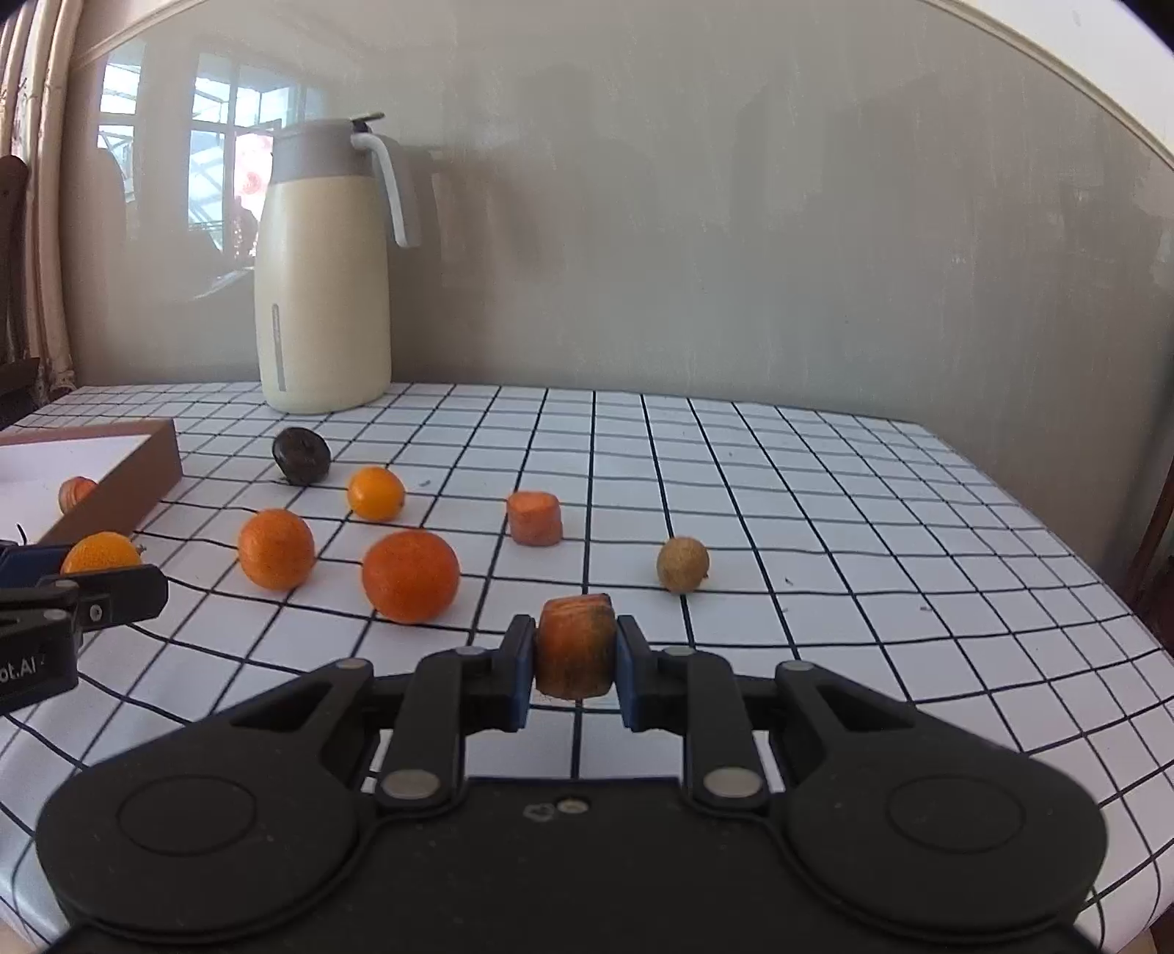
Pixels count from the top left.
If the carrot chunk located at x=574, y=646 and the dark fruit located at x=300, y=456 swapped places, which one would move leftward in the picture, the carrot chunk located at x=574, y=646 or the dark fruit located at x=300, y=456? the carrot chunk
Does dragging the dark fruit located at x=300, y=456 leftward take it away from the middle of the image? yes
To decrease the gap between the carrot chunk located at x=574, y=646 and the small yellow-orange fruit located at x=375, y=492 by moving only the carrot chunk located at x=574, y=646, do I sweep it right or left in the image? left
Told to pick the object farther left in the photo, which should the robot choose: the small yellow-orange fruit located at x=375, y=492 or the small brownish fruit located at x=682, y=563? the small yellow-orange fruit
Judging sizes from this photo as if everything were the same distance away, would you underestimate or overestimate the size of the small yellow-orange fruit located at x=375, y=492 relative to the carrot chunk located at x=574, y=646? underestimate
